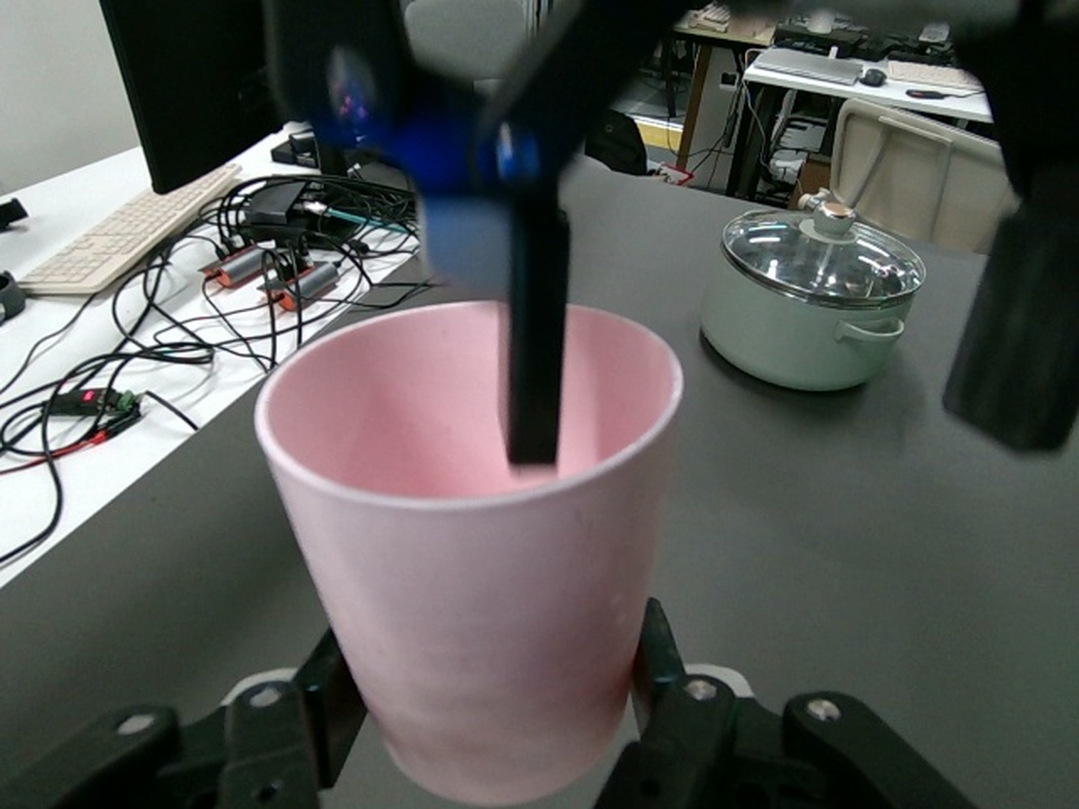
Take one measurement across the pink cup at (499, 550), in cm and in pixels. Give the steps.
Real size ≈ 5.6 cm
Opposite edges: (286, 513), (650, 576)
Size in the image = sqrt((650 - 286)^2 + (576 - 513)^2) = 369 px
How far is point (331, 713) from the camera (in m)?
0.123
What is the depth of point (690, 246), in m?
1.079
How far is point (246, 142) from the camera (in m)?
0.910
